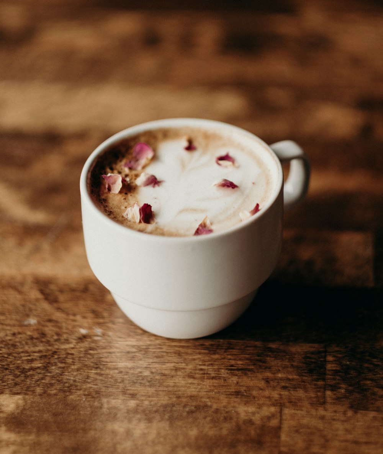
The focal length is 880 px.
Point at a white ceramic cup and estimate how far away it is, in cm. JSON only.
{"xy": [190, 262], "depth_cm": 34.7}
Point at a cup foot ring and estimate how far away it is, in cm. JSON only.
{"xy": [184, 319], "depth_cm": 37.4}
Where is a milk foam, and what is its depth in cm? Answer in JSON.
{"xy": [199, 184], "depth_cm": 38.2}
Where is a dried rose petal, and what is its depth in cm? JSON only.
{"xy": [139, 214], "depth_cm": 36.3}
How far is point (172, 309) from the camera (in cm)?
36.2
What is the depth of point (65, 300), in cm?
41.3
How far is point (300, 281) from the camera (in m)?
0.421
